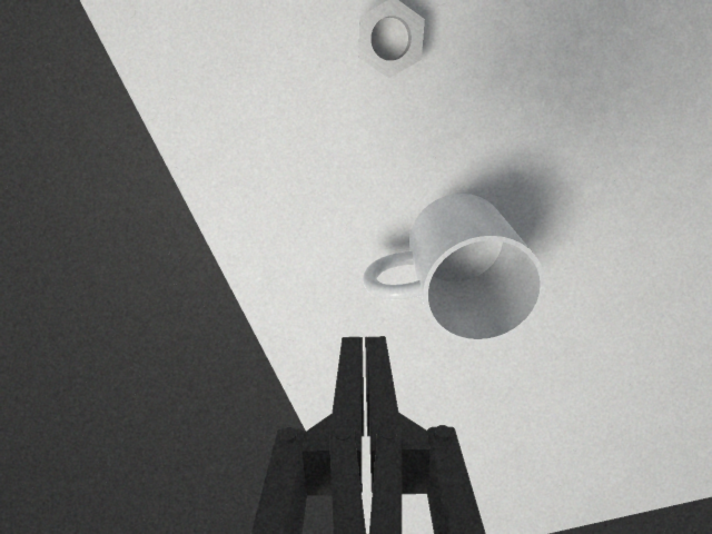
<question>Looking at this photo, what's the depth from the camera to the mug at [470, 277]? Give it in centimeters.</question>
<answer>37.6 centimeters from the camera.</answer>
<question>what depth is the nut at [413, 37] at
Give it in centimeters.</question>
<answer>29.0 centimeters from the camera.</answer>
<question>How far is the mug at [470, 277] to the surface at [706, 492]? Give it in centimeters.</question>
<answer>roughly 35.4 centimeters</answer>
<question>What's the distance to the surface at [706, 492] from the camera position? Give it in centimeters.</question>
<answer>Maybe 48.0 centimeters.</answer>
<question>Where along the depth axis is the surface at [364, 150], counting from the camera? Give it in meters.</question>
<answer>It's about 0.339 meters away.</answer>
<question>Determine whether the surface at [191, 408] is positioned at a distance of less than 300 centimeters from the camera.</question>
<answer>yes</answer>
